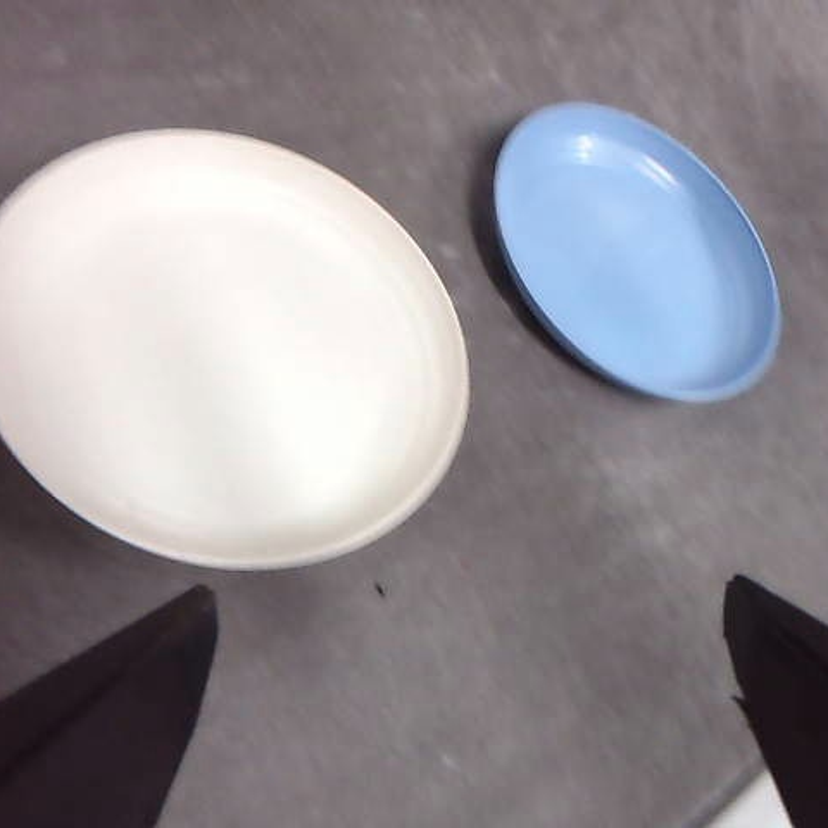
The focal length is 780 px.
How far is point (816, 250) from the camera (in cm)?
59.4
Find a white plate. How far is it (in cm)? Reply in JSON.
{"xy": [216, 345], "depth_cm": 34.9}
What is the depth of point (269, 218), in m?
0.382
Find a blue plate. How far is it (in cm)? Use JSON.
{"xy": [635, 254], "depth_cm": 49.7}
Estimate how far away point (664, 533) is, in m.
0.420
